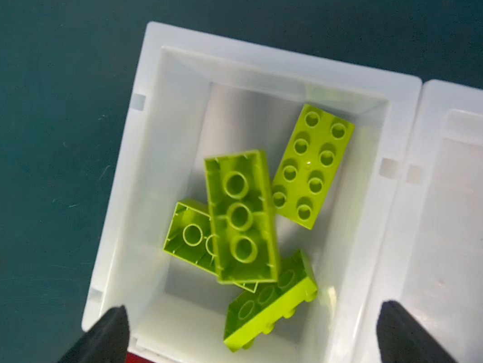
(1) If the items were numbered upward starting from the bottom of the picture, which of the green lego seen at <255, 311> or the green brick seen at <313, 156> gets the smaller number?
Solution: The green lego
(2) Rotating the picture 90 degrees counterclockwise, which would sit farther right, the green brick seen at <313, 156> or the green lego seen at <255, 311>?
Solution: The green lego
